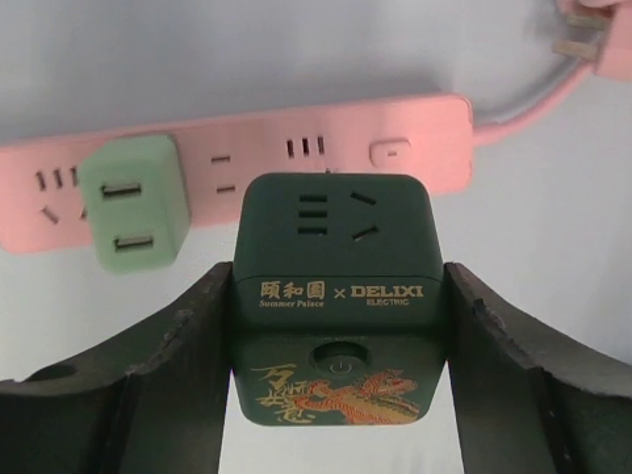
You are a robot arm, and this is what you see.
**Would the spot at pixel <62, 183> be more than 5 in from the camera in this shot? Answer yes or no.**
yes

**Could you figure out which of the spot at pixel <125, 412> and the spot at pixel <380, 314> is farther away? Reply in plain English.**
In terms of distance to the camera, between the spot at pixel <125, 412> and the spot at pixel <380, 314> the larger belongs to the spot at pixel <380, 314>.

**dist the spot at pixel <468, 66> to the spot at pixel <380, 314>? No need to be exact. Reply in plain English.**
Between the spot at pixel <468, 66> and the spot at pixel <380, 314>, the distance is 6 in.

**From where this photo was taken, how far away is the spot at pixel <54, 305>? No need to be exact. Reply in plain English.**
The spot at pixel <54, 305> has a depth from the camera of 10 in.

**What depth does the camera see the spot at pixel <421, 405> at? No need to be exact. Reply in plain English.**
Along the camera's viewing axis, the spot at pixel <421, 405> is 6 in out.

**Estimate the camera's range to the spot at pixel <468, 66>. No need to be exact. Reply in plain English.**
In this image, the depth of the spot at pixel <468, 66> is roughly 9 in.

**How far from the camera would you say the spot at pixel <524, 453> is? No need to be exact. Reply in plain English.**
The distance from the camera to the spot at pixel <524, 453> is 3 in.

